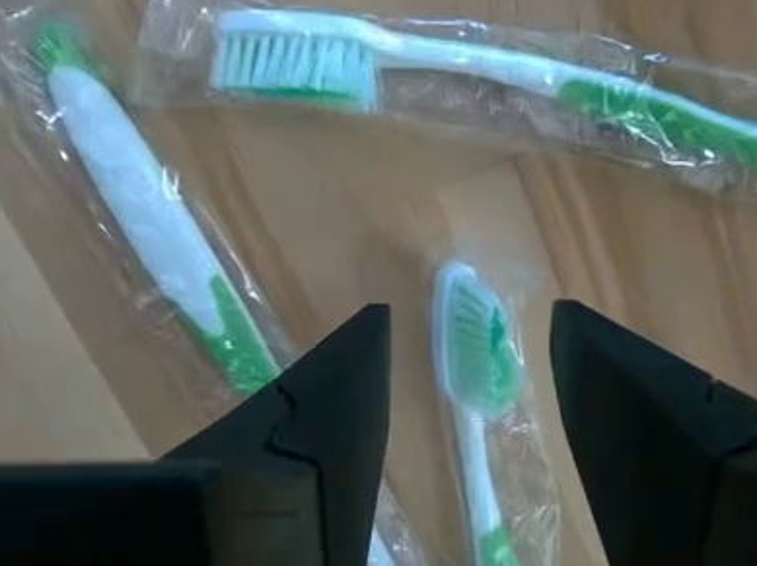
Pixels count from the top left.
Input: Say whether I should move up or down, in my camera's view, to point at the green wrapped toothbrush @ <471, 376>.
Output: In the wrist camera frame, the gripper points at the green wrapped toothbrush @ <471, 376> by going down.
